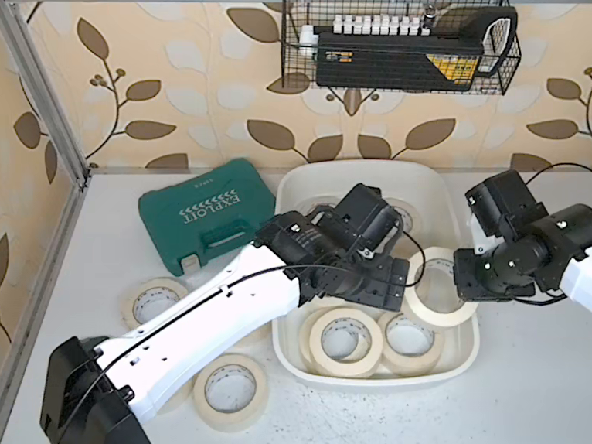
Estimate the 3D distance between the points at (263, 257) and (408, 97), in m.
0.701
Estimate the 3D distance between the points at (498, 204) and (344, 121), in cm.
58.0
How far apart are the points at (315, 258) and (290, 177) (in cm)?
59.2
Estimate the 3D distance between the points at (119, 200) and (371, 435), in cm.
71.2
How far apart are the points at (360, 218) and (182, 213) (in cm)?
59.3
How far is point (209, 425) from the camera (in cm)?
88.4
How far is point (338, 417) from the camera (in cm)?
89.6
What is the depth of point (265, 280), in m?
0.516
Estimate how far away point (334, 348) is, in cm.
96.4
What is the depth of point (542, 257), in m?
0.566
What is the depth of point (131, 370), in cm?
45.6
